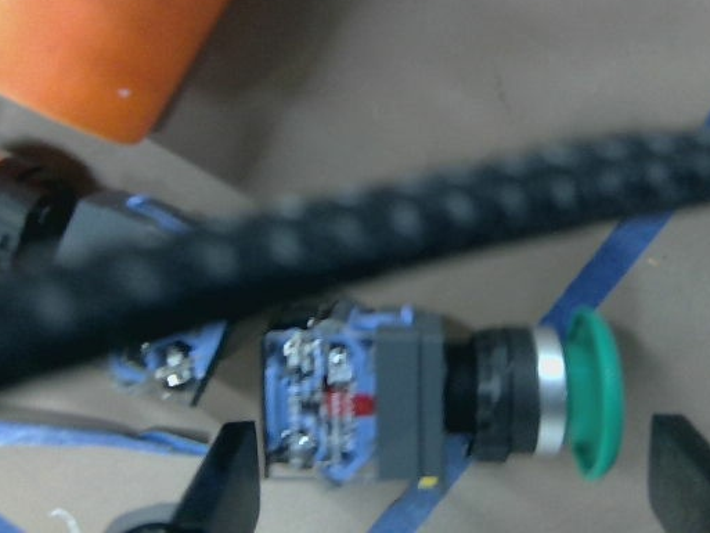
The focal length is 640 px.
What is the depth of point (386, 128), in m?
0.170
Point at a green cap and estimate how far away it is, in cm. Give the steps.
Location: (595, 400)
Endpoints: (591, 309), (598, 477)
Apparent size = sqrt((598 - 591)^2 + (477 - 309)^2) = 168 px
Physical size ≈ 3.9 cm
Distance = focal length * physical size / apparent size = 640 * 3.9 / 168 = 14.9 cm
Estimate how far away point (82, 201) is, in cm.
14.1
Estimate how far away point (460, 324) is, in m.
0.174
